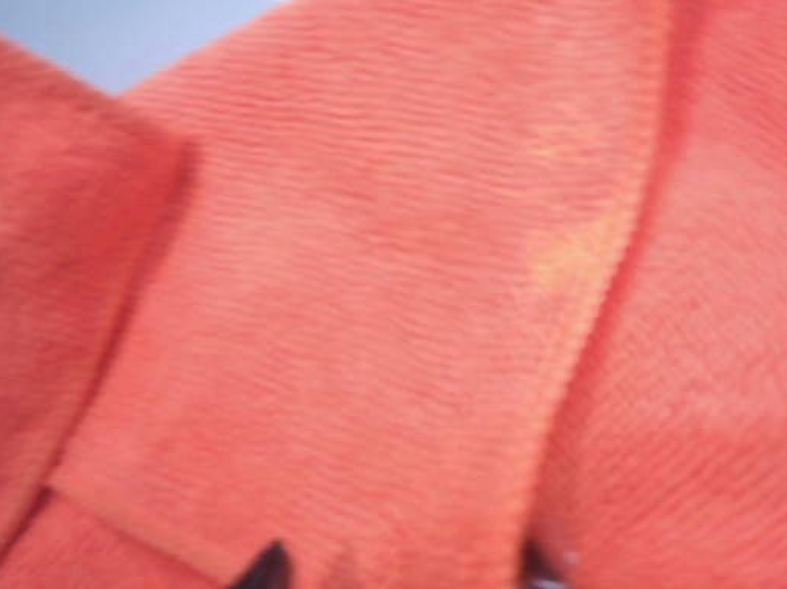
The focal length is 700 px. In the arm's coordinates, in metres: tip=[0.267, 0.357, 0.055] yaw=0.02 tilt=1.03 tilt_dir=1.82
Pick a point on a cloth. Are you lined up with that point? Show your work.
Cloth: at (548, 230)
Where the gripper would land if lowered straight down: (431, 555)
Offset right in the image: about 0.019 m
Offset up in the image: about 0.050 m
Image right, in the arm's axes = (cos(yaw), sin(yaw)) = (cos(0.02), sin(0.02)) = (1.000, 0.020)
Image up, in the arm's axes = (-sin(yaw), cos(yaw)) = (-0.020, 1.000)
Move = offset right * image right + offset up * image up = 0.019 * (1.000, 0.020) + 0.050 * (-0.020, 1.000) = (0.018, 0.050) m
Goal = tip + move = (0.267, 0.357) + (0.018, 0.050) = (0.285, 0.407) m
Length of the move = sqrt(0.018^2 + 0.050^2) = 0.053 m
Lined up (within 0.02 m)? 0.053 >= 0.02, so no
